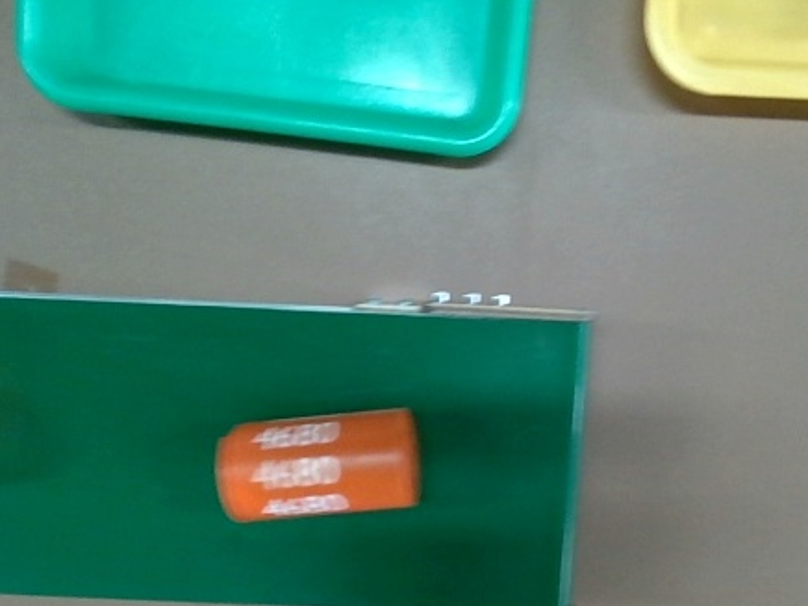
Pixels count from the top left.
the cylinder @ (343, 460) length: 8.8 cm.
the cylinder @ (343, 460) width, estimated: 4.2 cm.
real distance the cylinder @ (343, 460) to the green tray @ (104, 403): 13.0 cm.
